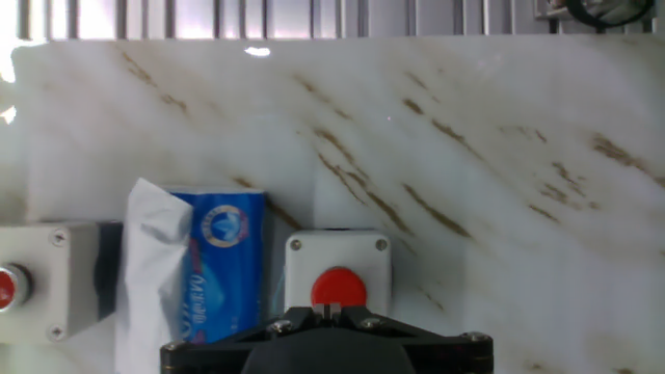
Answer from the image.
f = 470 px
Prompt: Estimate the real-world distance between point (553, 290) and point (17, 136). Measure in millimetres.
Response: 455 mm.

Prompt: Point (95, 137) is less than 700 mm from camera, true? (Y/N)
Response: Y.

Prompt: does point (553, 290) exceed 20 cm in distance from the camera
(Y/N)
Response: Y.

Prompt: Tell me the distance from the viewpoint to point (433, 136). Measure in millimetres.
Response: 390 mm.

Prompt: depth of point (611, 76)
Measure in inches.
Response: 15.6 in.

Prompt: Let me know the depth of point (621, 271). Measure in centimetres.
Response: 39.0 cm.

